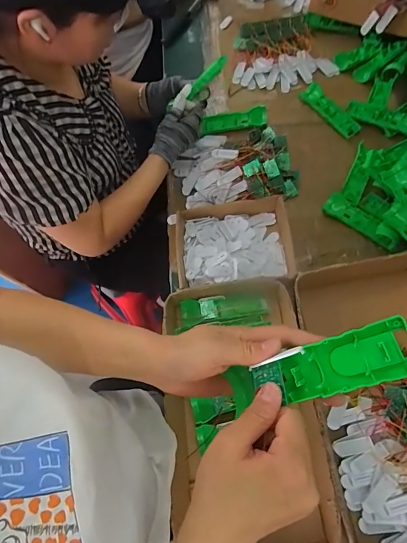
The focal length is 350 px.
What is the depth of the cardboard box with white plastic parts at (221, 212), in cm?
70.3
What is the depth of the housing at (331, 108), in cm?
83.8
